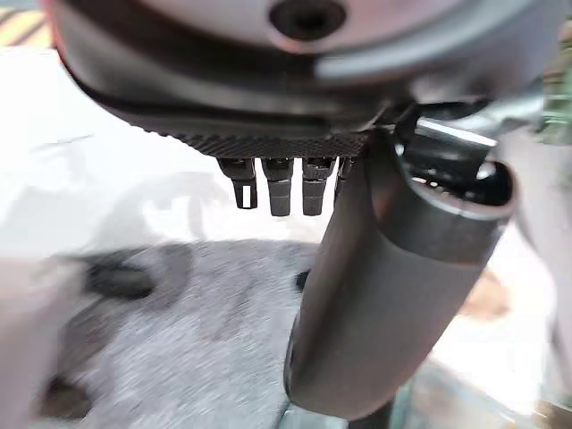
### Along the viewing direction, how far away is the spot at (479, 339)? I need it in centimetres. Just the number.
46.9

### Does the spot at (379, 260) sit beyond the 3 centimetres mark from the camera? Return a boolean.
true

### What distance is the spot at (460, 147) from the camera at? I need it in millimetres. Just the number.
59

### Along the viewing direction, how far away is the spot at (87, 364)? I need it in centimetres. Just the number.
50.9

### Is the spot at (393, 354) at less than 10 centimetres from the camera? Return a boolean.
true

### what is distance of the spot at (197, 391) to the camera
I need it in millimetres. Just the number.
595

